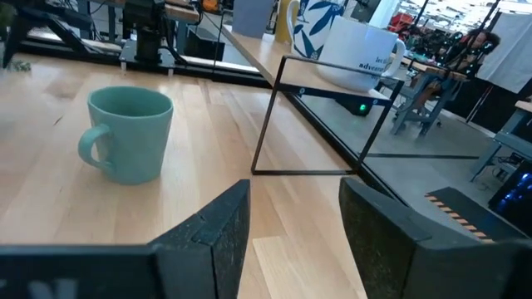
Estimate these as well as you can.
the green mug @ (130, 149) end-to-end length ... 114 millimeters.
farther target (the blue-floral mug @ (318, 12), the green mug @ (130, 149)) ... The blue-floral mug.
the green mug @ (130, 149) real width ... 75 millimeters.
